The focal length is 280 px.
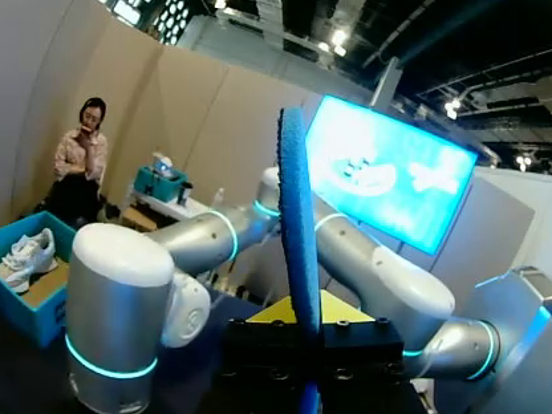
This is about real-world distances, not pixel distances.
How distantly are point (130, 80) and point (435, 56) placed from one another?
19.214ft

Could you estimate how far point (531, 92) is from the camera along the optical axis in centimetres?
364.5

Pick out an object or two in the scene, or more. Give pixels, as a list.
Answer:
- insole [296, 205]

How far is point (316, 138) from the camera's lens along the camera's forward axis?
1.753 metres

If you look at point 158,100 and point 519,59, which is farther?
point 519,59

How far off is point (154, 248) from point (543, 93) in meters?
6.719

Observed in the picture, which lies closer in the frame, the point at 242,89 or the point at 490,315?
the point at 490,315

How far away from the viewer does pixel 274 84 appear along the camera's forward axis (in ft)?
7.305

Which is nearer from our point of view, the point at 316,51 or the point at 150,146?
the point at 150,146

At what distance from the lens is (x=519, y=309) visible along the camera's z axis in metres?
0.332

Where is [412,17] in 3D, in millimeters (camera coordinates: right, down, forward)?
(2439, -3518, 3893)

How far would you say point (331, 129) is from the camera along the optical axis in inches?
66.91

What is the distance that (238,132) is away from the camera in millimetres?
2341

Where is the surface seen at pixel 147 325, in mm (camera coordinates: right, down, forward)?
(-108, 98, 200)

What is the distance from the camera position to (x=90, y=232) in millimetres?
196

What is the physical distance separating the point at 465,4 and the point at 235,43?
20.348ft

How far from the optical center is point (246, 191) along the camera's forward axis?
2.381m

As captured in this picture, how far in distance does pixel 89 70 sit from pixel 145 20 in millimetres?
5103
